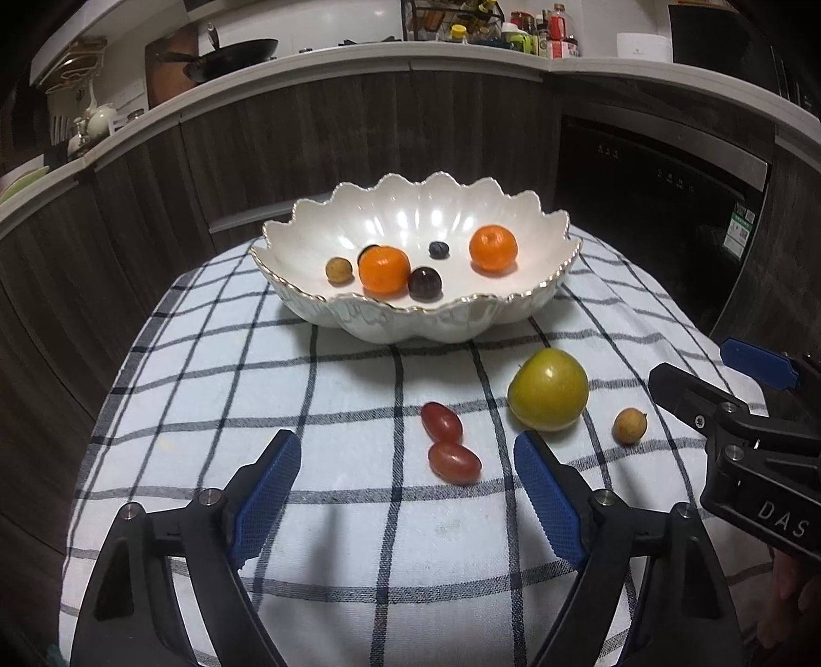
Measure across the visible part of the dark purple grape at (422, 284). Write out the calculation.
Actual size ≈ 2.8 cm
Opposite edges: (407, 285), (441, 284)
Size in the image = √((441 − 407)² + (285 − 284)²) = 34 px
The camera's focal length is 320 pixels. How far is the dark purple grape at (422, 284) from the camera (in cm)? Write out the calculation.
Distance = focal length × actual size ÷ size in the image = 320 × 2.8 ÷ 34 = 26.4 cm
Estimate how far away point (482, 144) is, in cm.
67.3
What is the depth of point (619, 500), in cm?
6.5
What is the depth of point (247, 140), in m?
0.567
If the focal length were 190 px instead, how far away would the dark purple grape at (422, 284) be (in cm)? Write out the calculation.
Distance = focal length × actual size ÷ size in the image = 190 × 2.8 ÷ 34 = 15.6 cm
